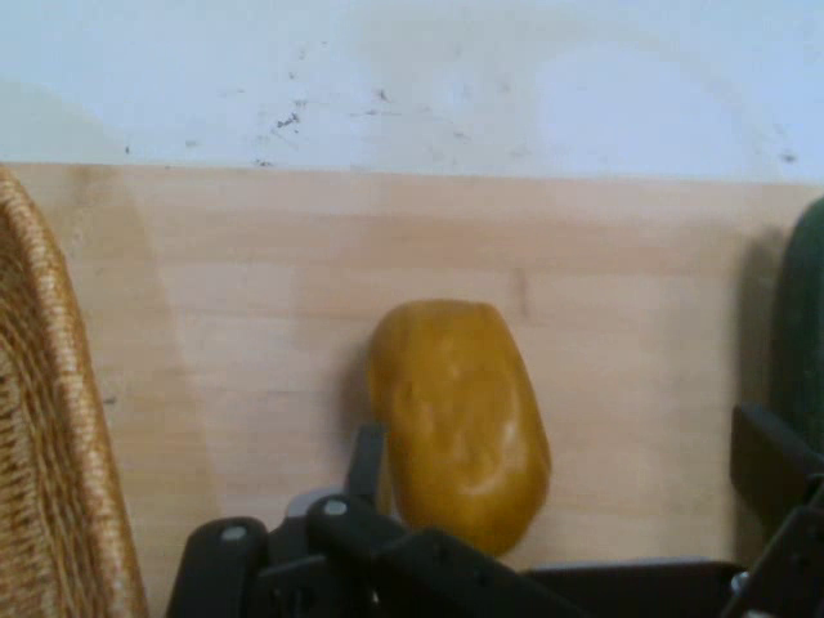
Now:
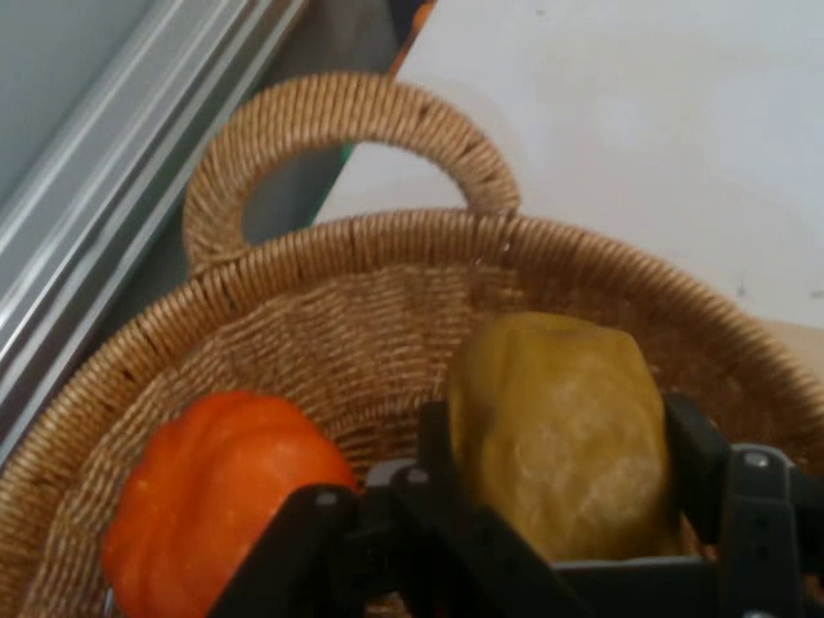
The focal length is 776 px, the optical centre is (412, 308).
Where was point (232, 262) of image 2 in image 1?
out of view
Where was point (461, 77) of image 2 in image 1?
out of view
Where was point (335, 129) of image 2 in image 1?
out of view
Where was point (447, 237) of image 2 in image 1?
out of view
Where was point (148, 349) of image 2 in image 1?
out of view
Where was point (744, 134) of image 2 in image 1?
[142, 26]
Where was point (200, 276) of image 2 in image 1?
out of view
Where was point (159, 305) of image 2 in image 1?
out of view
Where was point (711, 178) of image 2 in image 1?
[109, 66]
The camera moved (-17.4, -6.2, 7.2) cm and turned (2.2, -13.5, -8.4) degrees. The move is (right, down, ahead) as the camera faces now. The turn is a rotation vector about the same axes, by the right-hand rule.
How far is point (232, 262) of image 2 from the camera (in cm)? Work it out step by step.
Same point in image 1: out of view, so can't triangulate
Depth ~ 27.6 cm
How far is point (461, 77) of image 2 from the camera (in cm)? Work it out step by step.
Same point in image 1: out of view, so can't triangulate
Depth ~ 41.0 cm
